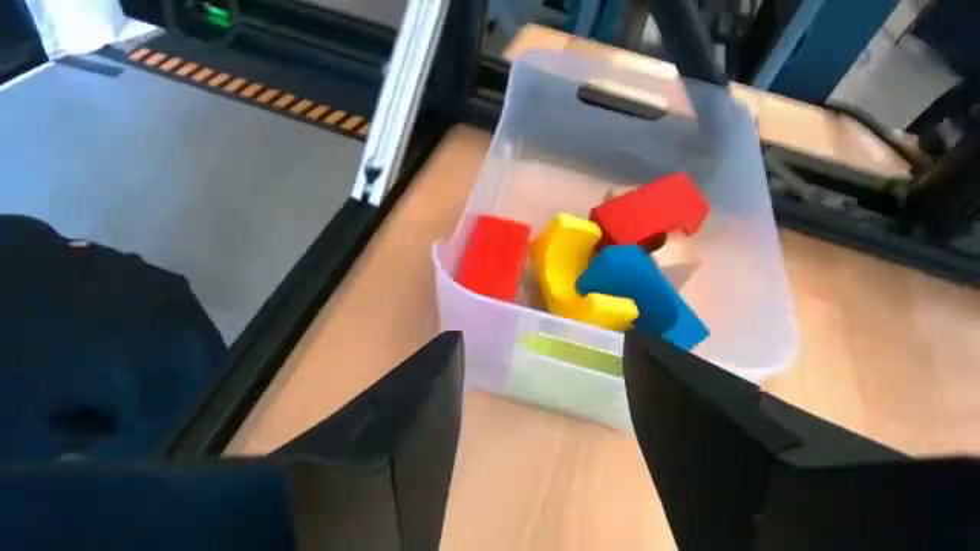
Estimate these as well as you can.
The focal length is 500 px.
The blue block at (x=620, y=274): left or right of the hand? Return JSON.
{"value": "right"}
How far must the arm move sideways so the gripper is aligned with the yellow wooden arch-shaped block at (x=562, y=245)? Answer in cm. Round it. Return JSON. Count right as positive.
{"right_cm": 3}
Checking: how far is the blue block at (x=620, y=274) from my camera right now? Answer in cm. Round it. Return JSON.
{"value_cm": 25}
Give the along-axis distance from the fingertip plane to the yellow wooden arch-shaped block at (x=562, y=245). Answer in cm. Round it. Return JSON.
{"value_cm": 15}
